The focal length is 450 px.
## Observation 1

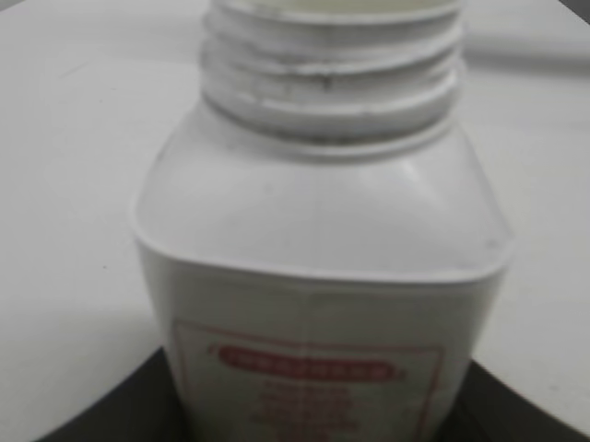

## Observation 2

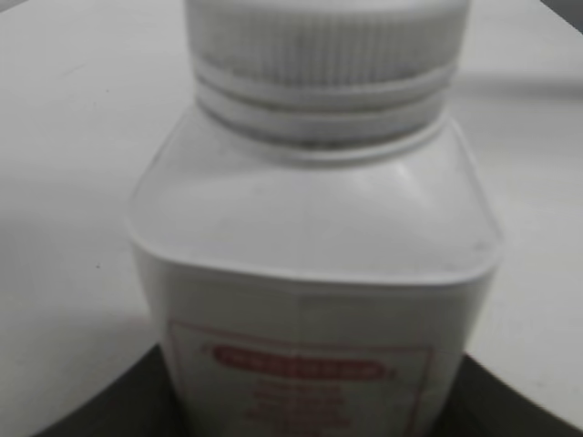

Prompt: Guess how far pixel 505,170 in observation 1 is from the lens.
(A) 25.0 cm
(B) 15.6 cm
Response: (A) 25.0 cm

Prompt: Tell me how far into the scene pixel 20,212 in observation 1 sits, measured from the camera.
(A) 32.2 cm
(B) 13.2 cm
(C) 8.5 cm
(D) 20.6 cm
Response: (D) 20.6 cm

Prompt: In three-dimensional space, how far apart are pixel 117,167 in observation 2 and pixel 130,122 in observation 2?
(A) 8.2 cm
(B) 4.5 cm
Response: (B) 4.5 cm

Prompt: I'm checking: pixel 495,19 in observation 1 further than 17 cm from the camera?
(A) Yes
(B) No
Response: (A) Yes

